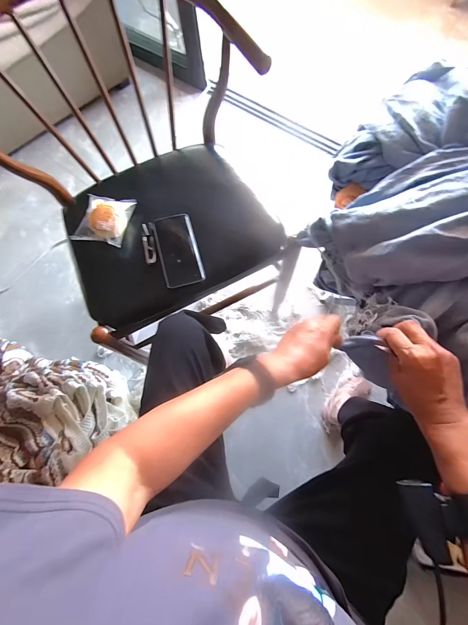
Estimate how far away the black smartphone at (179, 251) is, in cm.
55.6
